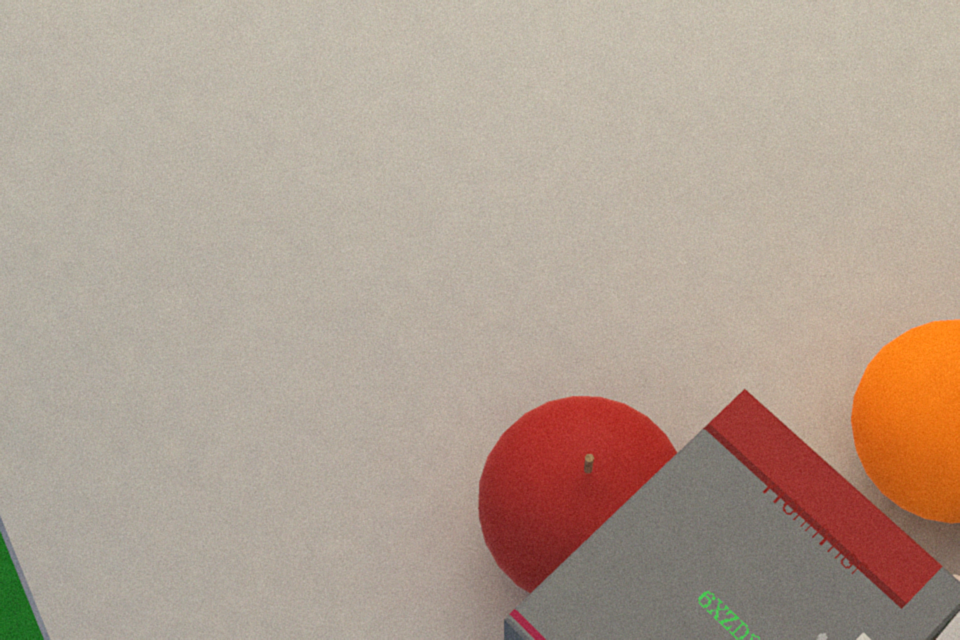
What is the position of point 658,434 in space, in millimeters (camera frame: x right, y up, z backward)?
(54, -35, -569)

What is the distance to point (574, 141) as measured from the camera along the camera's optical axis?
0.67 meters

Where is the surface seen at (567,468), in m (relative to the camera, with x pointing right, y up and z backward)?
(0.026, -0.044, -0.553)

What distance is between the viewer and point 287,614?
0.60 m

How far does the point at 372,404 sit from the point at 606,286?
0.09 meters

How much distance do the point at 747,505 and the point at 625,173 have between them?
291 mm

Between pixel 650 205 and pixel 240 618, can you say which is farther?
pixel 650 205

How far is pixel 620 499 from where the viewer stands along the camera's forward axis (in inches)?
21.67

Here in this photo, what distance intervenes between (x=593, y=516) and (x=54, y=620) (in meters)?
0.18

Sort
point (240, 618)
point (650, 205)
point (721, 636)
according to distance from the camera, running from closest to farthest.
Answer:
point (721, 636) < point (240, 618) < point (650, 205)

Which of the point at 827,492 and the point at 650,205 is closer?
the point at 827,492

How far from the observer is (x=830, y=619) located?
0.37 m

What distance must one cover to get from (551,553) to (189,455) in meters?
0.14

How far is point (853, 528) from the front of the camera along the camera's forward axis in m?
0.38

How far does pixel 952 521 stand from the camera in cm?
58.2

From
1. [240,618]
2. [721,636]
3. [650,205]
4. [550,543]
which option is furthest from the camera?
[650,205]

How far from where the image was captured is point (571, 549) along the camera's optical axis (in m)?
0.55

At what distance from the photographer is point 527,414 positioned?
577mm

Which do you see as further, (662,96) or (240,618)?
(662,96)

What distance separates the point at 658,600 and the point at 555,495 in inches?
6.91

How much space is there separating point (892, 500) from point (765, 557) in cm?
22.3

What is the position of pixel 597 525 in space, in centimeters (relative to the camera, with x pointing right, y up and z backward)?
(3.4, -6.0, -54.9)

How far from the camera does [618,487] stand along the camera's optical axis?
551 millimetres
